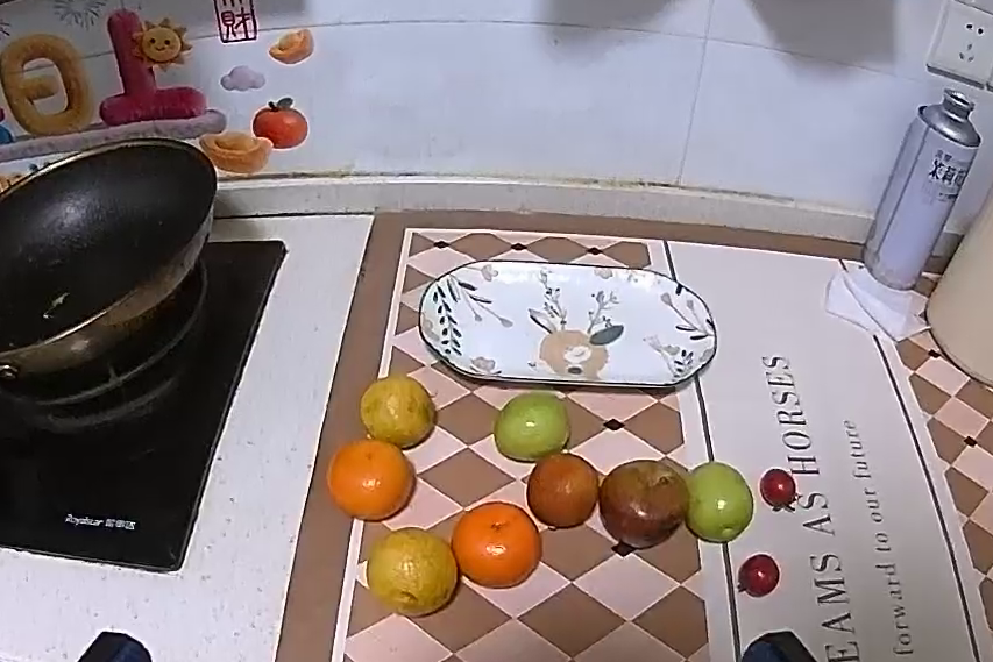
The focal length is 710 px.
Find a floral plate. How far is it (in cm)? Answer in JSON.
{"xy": [511, 324], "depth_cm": 66.4}
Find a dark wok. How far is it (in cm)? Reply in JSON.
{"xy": [65, 265], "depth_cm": 65.6}
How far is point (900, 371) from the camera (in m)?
0.630
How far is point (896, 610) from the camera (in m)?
0.475
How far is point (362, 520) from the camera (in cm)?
54.6
